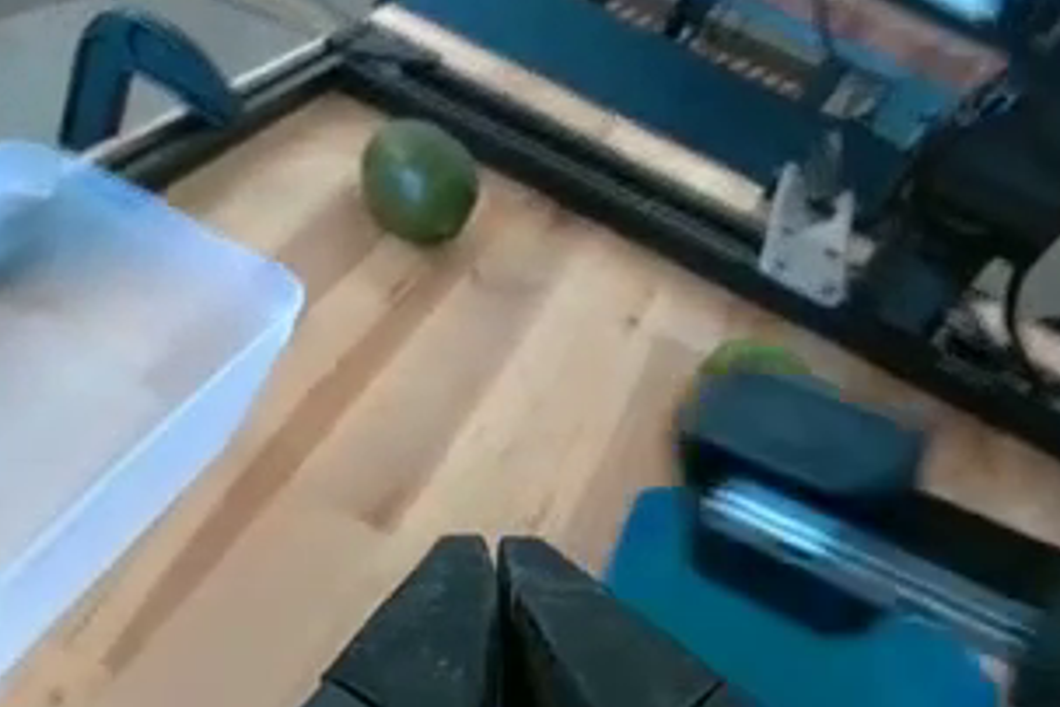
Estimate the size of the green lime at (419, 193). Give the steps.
Physical size ≈ 6.2 cm
Edges: (419, 124), (419, 243)
Size in pixels = 243 − 124 = 119 px
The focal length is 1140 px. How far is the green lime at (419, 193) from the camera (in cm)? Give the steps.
Distance from the camera = focal length × physical size ÷ size in pixels = 1140 × 6.2 ÷ 119 = 59.4 cm
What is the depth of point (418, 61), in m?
0.736
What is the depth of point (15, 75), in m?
2.448
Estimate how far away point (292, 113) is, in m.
0.656
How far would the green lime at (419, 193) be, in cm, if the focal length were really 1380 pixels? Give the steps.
Distance from the camera = focal length × physical size ÷ size in pixels = 1380 × 6.2 ÷ 119 = 71.9 cm
